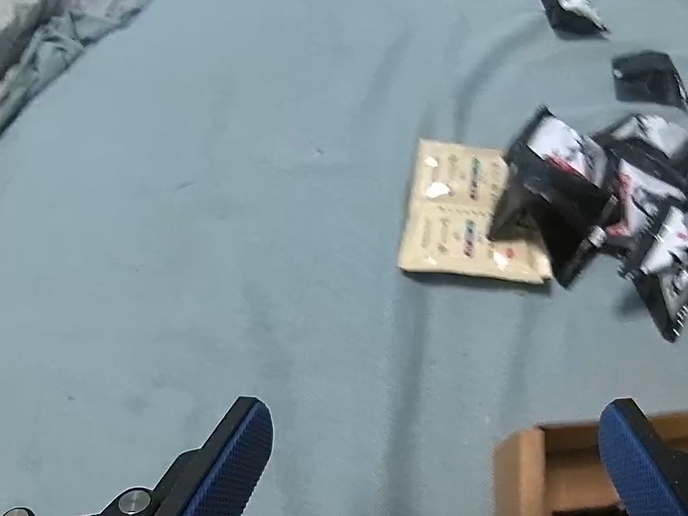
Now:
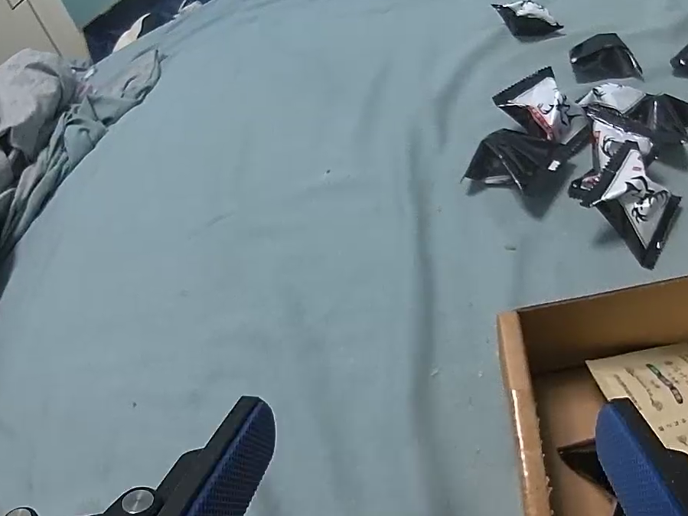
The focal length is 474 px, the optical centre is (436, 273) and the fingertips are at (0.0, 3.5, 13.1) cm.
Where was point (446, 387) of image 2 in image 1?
[425, 449]
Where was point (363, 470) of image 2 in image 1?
out of view
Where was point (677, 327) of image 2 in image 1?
out of view
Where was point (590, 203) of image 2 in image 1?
[626, 272]
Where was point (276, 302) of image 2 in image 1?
[242, 305]
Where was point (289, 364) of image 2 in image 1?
[250, 385]
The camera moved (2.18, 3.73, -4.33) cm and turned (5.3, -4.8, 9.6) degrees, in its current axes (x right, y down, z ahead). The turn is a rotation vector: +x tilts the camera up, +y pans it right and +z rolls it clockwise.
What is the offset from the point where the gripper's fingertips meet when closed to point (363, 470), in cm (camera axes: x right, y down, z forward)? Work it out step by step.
In image 1: out of view, so can't triangulate
Depth by eye ~ 21.9 cm
Right of the camera ~ -3.7 cm
Down from the camera ~ 9.8 cm
Offset = (right, down, depth) - fingertips = (-3.7, 9.8, 21.9) - (0.0, 3.5, 13.1) = (-3.7, 6.3, 8.8) cm
Would the fingertips close on that exact spot? no
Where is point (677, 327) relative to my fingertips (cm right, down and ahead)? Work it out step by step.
In image 1: out of view, so can't triangulate
Depth by eye ~ 20.3 cm
Right of the camera ~ 11.4 cm
Down from the camera ~ 2.5 cm
Offset = (right, down, depth) - fingertips = (11.4, 2.5, 20.3) - (0.0, 3.5, 13.1) = (11.4, -1.0, 7.2) cm
Would the fingertips close on that exact spot? no
